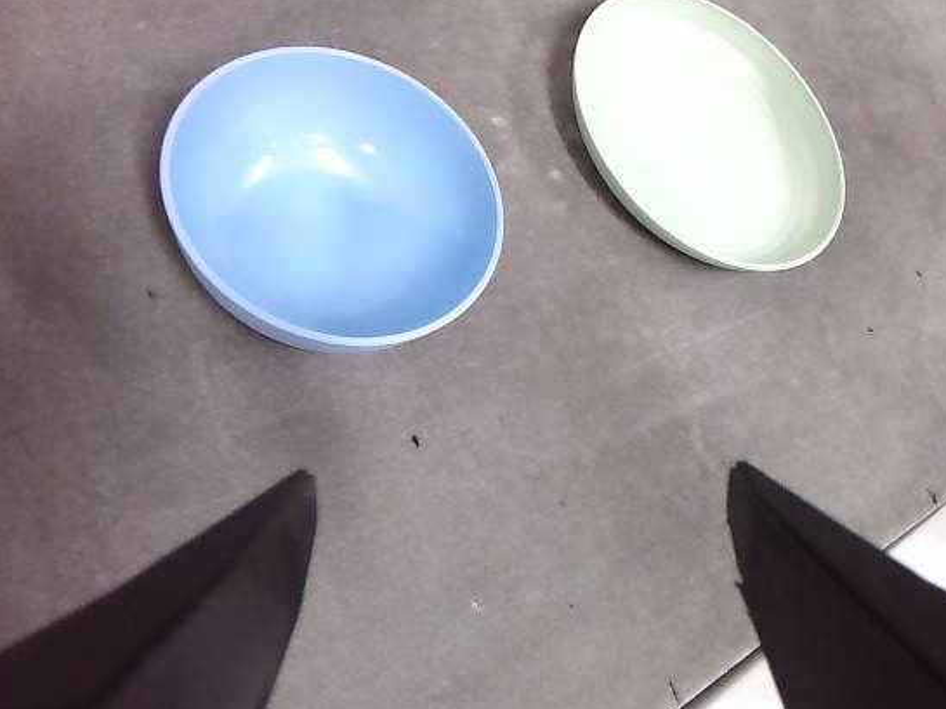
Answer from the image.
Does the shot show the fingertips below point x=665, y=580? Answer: No.
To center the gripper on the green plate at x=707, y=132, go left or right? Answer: Right.
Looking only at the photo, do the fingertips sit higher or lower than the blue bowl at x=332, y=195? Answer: Lower.
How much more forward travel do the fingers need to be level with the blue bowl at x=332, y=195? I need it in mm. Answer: 252 millimetres.
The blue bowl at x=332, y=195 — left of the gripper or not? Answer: Yes.
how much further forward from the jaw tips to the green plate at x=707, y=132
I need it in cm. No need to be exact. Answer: 41 centimetres.
